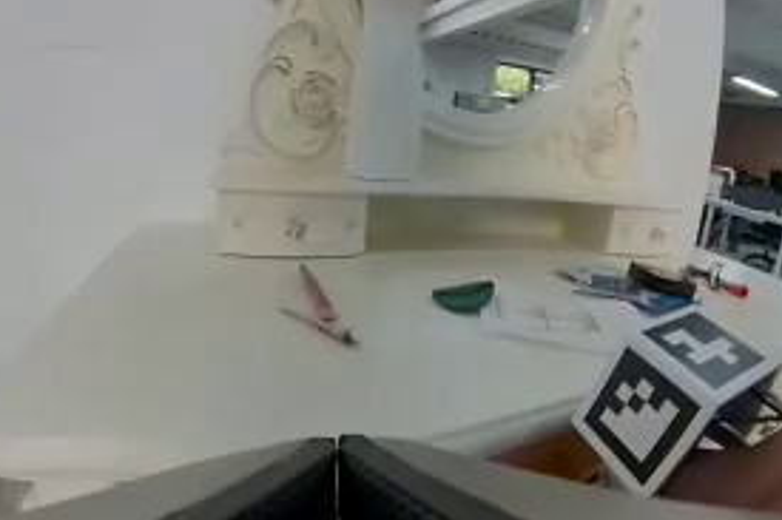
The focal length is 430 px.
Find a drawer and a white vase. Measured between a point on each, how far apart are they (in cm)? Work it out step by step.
Drawer: at (300, 228), depth ≈ 47.6 cm
White vase: at (388, 66), depth ≈ 47.6 cm
Difference across the image ≈ 21.5 cm
Depth difference = 47.6 − 47.6 = 0.0 cm
Straight-line distance = √(difference across the image² + depth difference²) = √(21.5² + 0.0²) = 21.5 cm
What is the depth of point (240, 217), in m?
0.47
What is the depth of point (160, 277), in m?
0.41
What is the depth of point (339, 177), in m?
0.51
